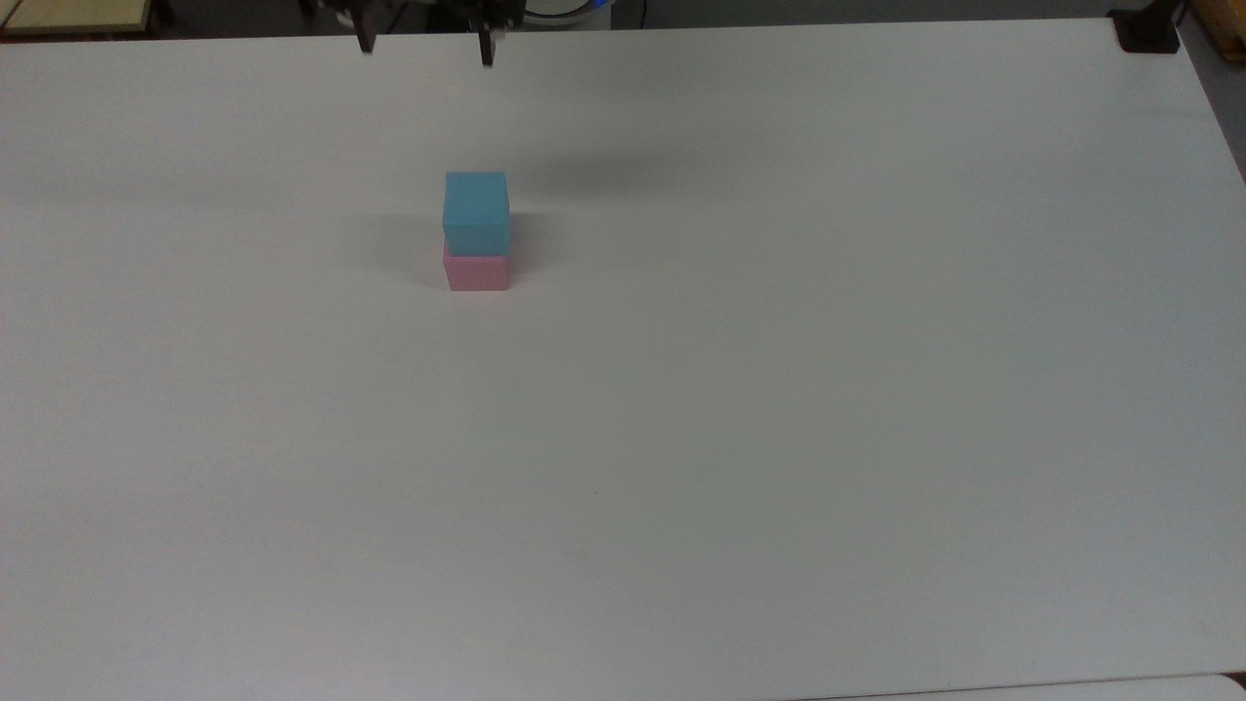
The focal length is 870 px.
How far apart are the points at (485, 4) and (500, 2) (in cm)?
3.5
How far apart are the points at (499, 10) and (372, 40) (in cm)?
12.1
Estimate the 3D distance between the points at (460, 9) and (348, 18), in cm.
9.5
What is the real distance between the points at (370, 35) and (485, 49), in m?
0.09
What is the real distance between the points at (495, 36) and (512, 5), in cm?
4.0
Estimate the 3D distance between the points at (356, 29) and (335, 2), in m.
0.02
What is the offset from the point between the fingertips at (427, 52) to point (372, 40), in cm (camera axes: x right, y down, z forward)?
-4.3, -0.8, -0.2
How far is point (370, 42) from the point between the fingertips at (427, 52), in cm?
4.4
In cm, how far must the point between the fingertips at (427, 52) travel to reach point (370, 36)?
4.4
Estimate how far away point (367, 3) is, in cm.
61.2
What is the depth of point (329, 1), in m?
0.63
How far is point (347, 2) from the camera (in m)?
0.62
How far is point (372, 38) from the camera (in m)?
0.67
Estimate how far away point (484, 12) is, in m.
0.63
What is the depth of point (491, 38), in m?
0.65
